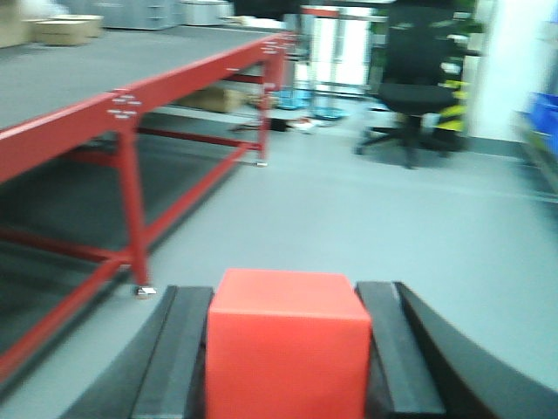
Operator: What is the depth separation between the magnetic block at column 288, row 341 and the spot at column 551, row 356, the farther of the two?
Options: 0.61m | 0.88m | 1.29m | 0.42m
Robot: 1.29m
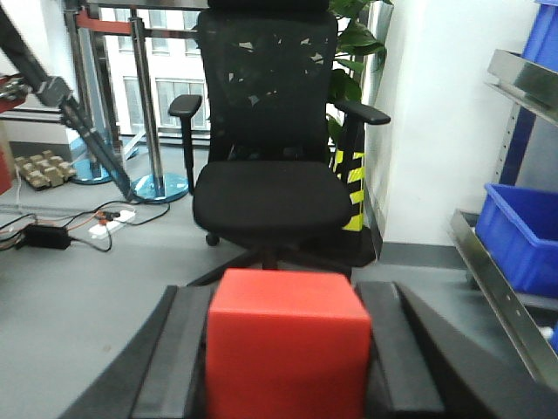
Operator: What is the depth separation between the magnetic block at column 287, row 350 and the black office chair at column 271, row 187, the farther of the two?
Options: 0.78m | 1.32m | 0.47m | 0.28m
Robot: 1.32m
